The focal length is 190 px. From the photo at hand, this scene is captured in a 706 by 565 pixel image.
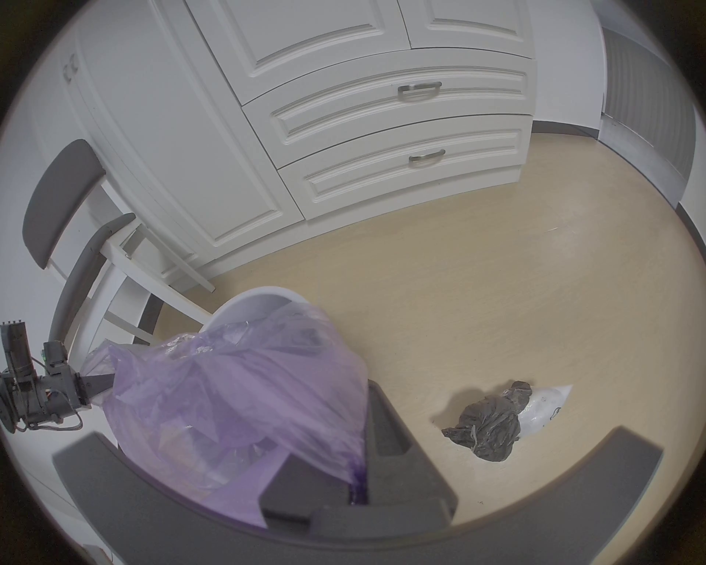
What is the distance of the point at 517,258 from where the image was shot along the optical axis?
15.20 inches

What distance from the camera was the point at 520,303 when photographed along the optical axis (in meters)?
0.33

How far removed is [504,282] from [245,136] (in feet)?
2.29

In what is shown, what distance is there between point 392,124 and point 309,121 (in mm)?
201

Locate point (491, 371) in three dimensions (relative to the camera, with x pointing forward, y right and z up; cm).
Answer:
(28.6, 25.7, -16.3)

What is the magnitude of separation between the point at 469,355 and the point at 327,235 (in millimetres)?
539

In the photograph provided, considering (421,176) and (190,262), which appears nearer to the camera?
(421,176)

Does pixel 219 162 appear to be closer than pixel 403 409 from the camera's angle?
No

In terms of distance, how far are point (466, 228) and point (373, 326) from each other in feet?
1.24

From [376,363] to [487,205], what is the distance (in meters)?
0.58

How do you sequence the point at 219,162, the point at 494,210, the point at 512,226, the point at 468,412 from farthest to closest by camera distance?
the point at 494,210, the point at 512,226, the point at 219,162, the point at 468,412

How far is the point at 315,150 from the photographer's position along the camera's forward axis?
415 mm

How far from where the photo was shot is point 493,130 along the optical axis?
37.9 cm

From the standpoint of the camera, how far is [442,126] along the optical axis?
384mm

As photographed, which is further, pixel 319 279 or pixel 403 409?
pixel 319 279

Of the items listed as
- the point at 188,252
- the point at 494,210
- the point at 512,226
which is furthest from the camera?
the point at 188,252

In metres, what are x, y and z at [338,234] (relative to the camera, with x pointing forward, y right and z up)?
(0.622, -0.044, 0.160)

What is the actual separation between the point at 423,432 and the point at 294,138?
0.67m

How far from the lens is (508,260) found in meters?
0.39

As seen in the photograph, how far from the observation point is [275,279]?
23.41 inches

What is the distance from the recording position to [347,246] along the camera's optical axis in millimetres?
577

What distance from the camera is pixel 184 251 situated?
0.57 meters

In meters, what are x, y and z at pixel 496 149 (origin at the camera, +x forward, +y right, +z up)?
(0.426, 0.444, 0.413)
